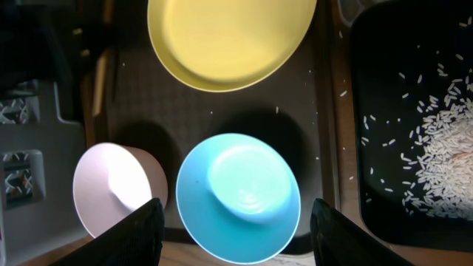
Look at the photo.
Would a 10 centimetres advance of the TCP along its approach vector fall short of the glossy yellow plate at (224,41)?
Yes.
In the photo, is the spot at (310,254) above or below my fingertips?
Below.
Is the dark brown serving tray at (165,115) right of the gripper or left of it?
Left.
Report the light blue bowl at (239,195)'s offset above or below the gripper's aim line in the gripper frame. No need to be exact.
Down by 10 centimetres.
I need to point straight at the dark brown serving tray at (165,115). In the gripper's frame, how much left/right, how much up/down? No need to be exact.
Left by 9 centimetres / down by 3 centimetres.
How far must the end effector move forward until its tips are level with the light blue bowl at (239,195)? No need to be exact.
14 centimetres.
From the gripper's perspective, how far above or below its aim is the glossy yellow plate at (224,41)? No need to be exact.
Up by 5 centimetres.
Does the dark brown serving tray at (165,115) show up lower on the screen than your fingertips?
No.
